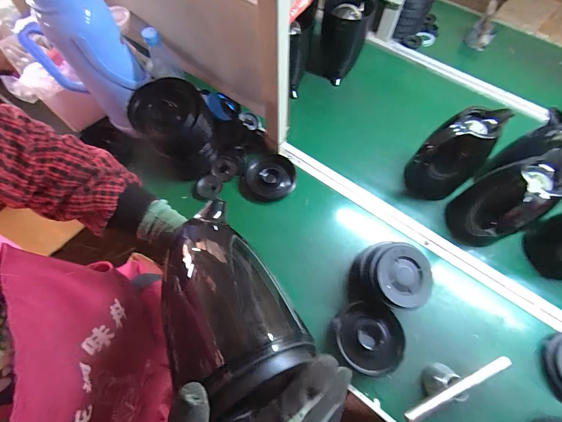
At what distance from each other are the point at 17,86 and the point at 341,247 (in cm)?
81.8

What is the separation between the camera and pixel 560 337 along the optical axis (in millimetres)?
519

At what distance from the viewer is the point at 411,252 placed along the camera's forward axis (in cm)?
50.6

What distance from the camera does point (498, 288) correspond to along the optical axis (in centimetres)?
56.5

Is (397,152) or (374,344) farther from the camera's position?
(397,152)

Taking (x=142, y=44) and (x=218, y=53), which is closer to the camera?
(x=218, y=53)

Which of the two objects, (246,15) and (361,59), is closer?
(246,15)

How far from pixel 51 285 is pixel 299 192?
511 mm

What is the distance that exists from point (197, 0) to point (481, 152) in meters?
0.628

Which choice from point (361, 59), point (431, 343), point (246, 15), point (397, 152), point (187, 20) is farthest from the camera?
point (361, 59)

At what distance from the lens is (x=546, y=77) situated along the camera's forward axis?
0.893 metres

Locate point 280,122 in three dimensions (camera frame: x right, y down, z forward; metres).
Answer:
(-0.002, -0.198, 0.616)

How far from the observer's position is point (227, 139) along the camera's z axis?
67.2cm

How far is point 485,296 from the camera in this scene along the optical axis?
56.0 cm

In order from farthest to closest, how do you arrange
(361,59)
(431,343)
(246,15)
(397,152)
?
(361,59) > (397,152) > (431,343) > (246,15)

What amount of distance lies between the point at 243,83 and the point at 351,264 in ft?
1.587

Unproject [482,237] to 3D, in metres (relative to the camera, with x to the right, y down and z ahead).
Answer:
(0.436, 0.058, 0.594)

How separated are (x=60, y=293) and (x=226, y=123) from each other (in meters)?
0.544

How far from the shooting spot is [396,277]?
498 mm

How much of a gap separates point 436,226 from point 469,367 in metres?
0.292

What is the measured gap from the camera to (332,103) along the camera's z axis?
81.7cm

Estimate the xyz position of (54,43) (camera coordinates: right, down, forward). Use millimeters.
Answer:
(-435, -321, 526)

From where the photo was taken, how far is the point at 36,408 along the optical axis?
0.199 meters
